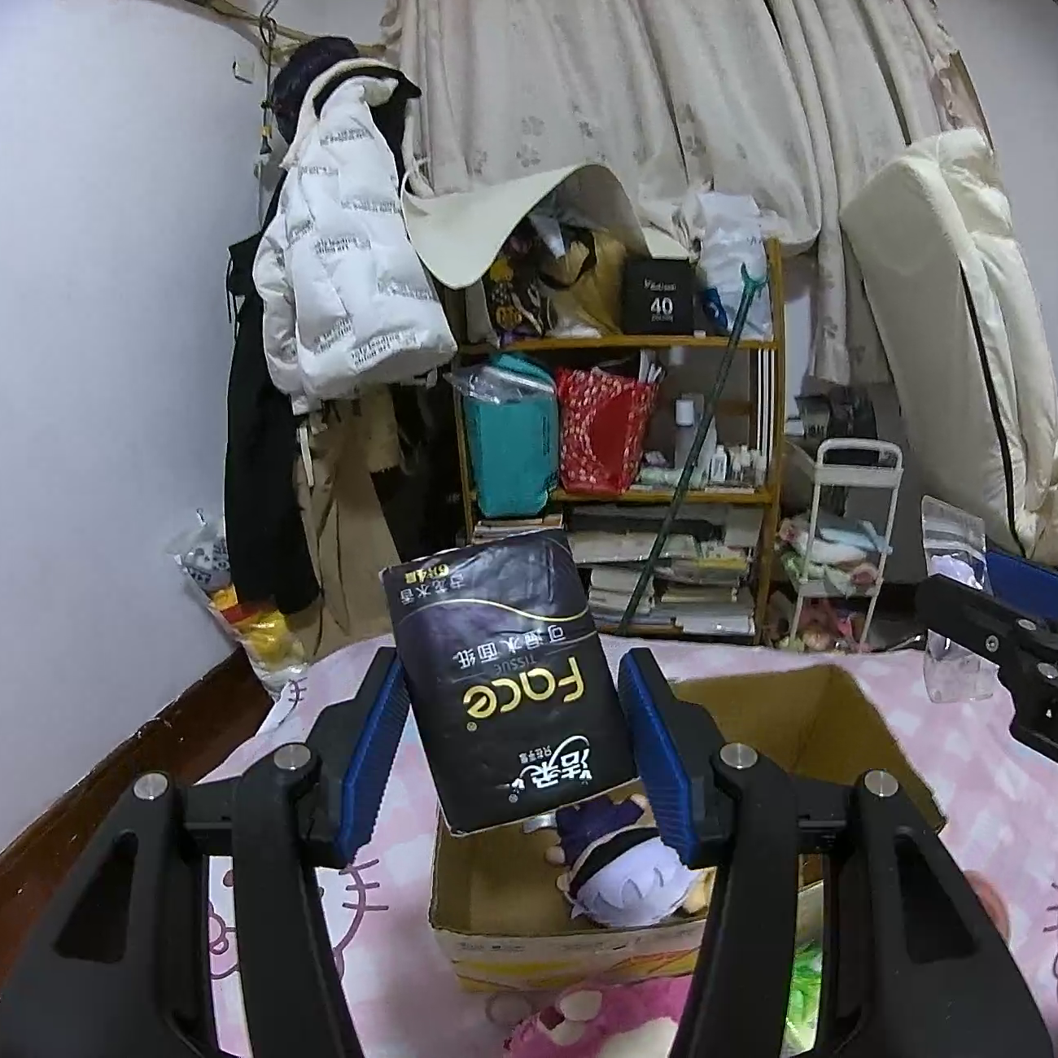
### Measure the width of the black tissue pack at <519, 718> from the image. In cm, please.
~4.4 centimeters

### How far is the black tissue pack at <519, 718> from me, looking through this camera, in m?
~0.101 meters

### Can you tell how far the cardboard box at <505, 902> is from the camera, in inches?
~9.6 inches

